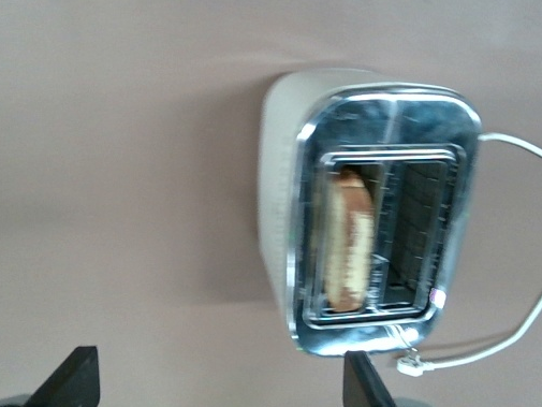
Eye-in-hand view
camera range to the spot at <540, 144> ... 552mm
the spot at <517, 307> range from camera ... 655mm
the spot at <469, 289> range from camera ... 624mm
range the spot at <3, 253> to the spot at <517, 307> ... 730mm
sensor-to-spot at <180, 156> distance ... 473mm
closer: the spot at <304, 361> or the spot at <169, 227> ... the spot at <169, 227>
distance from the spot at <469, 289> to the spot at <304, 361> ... 268mm
